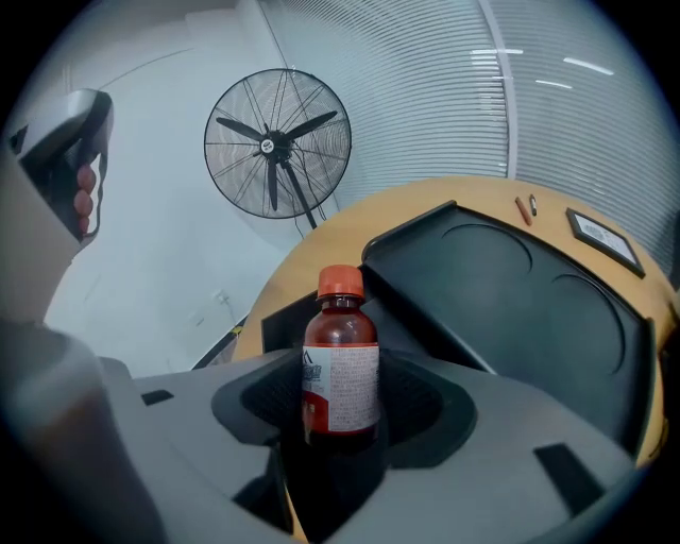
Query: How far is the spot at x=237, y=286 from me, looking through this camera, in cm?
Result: Roughly 108.8 centimetres.
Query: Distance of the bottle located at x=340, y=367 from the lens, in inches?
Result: Roughly 3.0 inches.
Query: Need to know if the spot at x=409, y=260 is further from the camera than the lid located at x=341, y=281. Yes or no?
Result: Yes.
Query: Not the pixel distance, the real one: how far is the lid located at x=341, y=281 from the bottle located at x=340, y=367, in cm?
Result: Roughly 5.0 centimetres.
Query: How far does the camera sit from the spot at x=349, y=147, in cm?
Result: Roughly 65.9 centimetres.
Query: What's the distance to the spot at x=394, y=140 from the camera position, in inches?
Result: Roughly 25.1 inches.
